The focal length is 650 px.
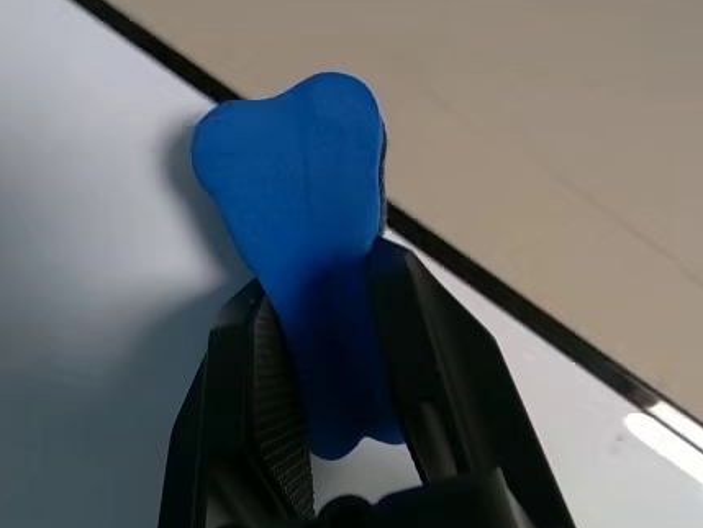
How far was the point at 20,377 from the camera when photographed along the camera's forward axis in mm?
150

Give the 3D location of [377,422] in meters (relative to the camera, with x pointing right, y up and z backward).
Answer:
(0.005, -0.033, -0.137)

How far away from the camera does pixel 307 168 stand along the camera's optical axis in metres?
0.13

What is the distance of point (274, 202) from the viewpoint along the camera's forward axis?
12.8 centimetres

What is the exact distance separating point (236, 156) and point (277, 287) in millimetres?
28

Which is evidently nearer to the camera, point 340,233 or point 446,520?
point 446,520

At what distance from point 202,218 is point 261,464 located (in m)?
0.08

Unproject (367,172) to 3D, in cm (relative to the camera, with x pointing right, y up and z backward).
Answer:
(0.3, 1.9, -13.4)

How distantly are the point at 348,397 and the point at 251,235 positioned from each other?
39 mm

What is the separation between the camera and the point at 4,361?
0.490 feet

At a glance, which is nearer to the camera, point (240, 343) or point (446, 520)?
point (446, 520)

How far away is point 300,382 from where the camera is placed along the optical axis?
5.25 inches

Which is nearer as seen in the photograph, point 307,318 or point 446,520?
point 446,520

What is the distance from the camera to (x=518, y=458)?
8.6 centimetres

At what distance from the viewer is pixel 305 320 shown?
0.433 ft

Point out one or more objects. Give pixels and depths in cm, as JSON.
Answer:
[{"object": "eraser", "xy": [305, 222], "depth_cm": 13.1}]

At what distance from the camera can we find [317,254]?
0.432 ft
